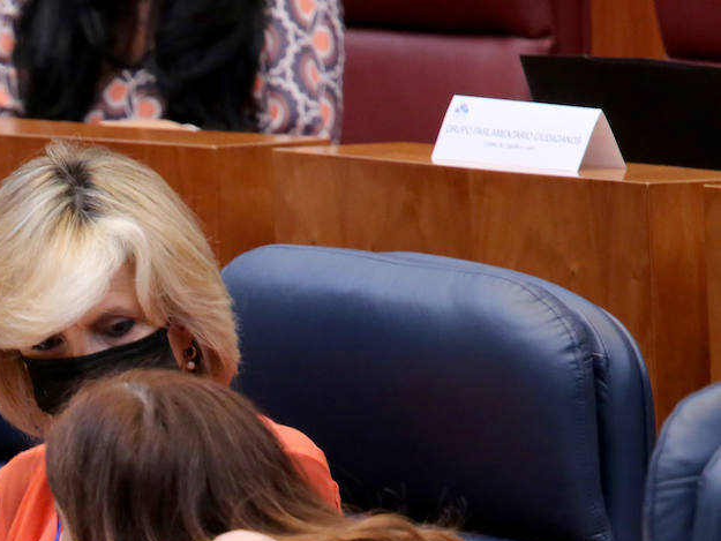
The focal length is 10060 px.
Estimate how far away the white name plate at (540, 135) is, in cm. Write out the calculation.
Edges: (434, 145), (626, 163)
Actual size ≈ 17.4 cm
Apparent size = √((626 − 434)² + (163 − 145)²) = 193 px
Distance from the camera = focal length × actual size / apparent size = 10060 × 17.4 / 193 = 907.0 cm
